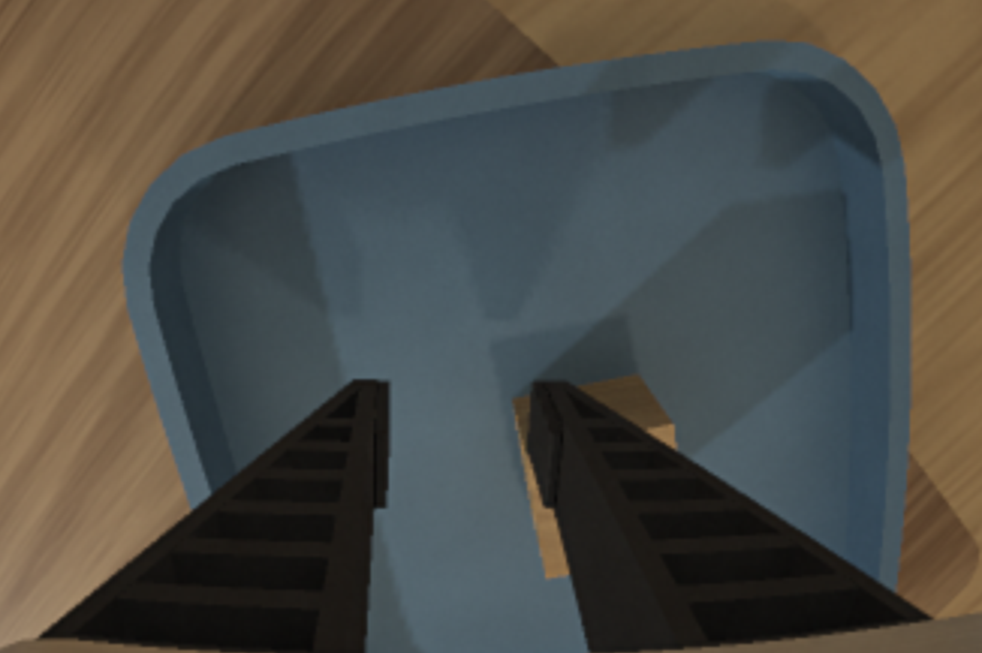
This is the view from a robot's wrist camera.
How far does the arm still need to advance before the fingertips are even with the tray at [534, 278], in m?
0.035
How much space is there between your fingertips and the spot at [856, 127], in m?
0.104
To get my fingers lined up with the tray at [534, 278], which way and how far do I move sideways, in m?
right by 0.018
